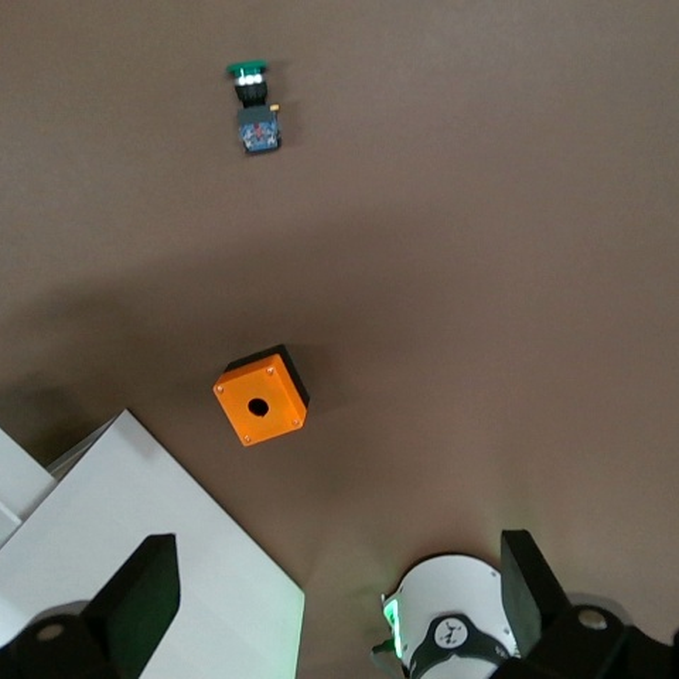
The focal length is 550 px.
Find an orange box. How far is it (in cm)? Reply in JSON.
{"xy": [262, 395], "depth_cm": 57.7}
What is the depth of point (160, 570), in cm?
13.8
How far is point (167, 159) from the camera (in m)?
0.55
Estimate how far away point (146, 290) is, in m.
0.60
